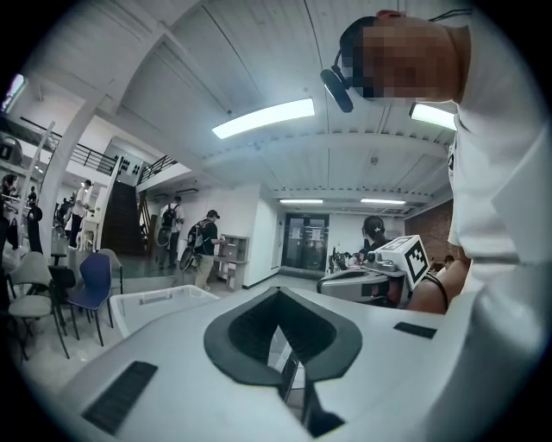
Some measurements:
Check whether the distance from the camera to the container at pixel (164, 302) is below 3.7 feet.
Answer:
Yes.
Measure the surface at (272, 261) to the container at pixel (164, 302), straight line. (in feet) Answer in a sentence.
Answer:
My estimate is 13.6 feet.
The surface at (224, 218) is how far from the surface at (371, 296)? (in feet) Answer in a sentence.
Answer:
I get 12.4 feet.
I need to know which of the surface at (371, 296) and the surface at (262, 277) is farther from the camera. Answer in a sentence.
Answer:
The surface at (262, 277) is the farther one.
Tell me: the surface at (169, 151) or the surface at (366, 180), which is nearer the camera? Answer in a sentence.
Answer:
The surface at (169, 151) is in front.
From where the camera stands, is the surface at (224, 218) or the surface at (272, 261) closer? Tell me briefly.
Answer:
Looks like the surface at (224, 218).
